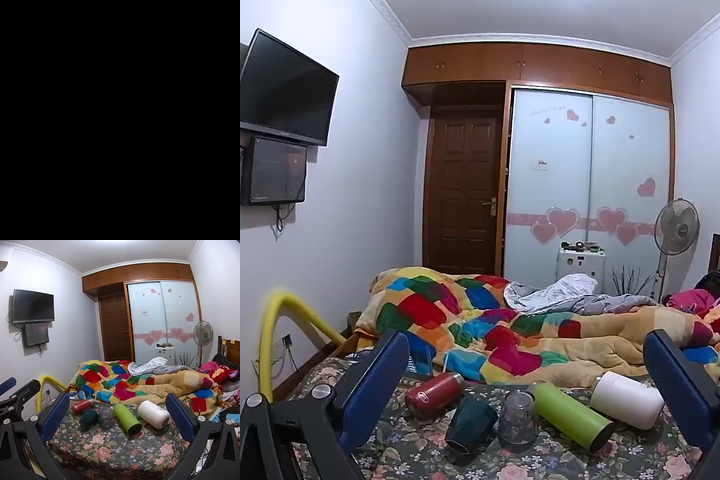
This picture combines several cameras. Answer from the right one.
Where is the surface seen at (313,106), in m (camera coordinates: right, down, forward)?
(-0.914, -0.701, 1.181)

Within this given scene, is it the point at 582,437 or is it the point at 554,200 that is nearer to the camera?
the point at 582,437

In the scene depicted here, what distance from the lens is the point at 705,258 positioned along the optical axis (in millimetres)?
1526

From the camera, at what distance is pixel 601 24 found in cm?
163.7

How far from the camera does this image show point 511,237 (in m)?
2.380

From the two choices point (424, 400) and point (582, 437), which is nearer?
point (582, 437)

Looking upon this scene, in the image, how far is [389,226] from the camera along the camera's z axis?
2514 mm

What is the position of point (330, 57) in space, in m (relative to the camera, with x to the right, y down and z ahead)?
(-0.961, -1.093, 1.255)

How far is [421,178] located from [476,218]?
77.8 cm

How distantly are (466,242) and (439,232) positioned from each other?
32.2 centimetres

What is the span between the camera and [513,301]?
1.224 metres

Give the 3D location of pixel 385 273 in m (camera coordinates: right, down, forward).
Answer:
(-0.445, 0.154, 1.255)

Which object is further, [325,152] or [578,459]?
[325,152]

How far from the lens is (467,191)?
2991mm

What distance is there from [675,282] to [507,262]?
149.4 cm

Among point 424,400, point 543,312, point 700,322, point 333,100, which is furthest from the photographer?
point 333,100

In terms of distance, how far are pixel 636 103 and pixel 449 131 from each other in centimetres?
196.2

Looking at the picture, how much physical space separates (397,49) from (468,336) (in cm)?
244.6

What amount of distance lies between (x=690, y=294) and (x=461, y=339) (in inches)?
51.24

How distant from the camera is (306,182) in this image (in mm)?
1342

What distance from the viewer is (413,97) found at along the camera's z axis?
103.54 inches

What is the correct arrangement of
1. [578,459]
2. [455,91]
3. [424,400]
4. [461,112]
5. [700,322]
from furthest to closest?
[461,112] > [455,91] > [700,322] > [424,400] > [578,459]

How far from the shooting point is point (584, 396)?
491 millimetres
